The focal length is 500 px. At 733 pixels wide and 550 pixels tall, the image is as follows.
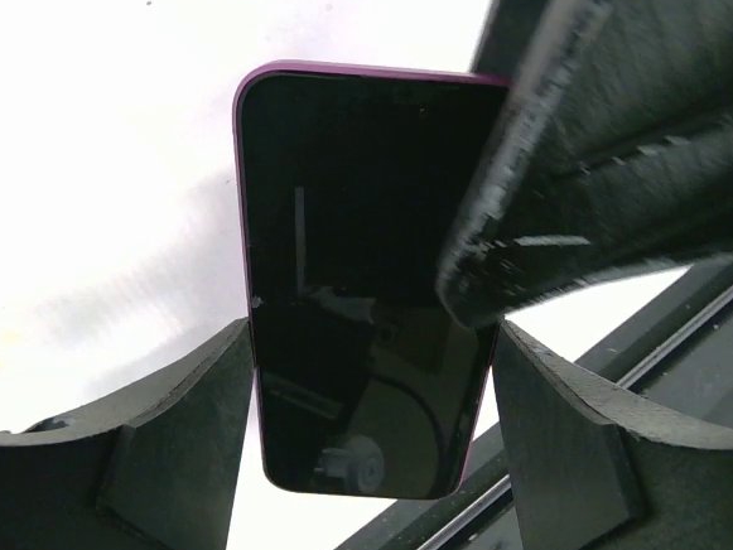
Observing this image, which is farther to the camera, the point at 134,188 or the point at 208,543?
the point at 134,188

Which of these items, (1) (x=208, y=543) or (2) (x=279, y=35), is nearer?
(1) (x=208, y=543)

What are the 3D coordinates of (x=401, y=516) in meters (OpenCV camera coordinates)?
(0.016, 0.112, 0.227)

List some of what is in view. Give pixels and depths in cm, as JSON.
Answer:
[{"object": "phone", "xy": [353, 279], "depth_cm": 13.2}]

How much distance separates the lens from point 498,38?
0.378 ft

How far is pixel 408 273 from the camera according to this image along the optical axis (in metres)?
0.131

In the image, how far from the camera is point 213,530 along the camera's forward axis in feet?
0.358

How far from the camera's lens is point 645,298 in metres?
0.276

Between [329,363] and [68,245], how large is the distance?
0.380ft

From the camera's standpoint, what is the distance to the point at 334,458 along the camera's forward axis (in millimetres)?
164

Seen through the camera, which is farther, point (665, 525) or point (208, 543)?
point (208, 543)

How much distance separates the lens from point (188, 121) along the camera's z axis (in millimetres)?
203

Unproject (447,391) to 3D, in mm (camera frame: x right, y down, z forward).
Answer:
(25, 35, 149)

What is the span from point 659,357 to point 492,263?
243mm

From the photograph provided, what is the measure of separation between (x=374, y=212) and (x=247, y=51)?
5.11 inches

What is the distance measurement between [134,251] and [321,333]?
9.8 cm

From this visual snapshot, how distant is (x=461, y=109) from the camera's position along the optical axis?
4.32 inches

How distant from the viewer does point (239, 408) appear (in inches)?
5.01
